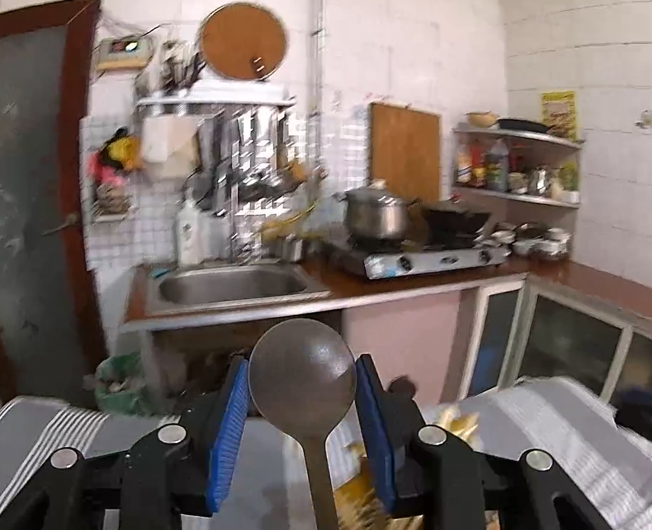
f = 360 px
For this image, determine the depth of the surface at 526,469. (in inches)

2.5

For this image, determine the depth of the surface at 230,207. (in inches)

51.5

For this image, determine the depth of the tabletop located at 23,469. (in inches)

11.2

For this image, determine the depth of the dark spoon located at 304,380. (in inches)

4.4

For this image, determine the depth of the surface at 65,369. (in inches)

49.3

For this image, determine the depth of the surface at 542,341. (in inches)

54.2

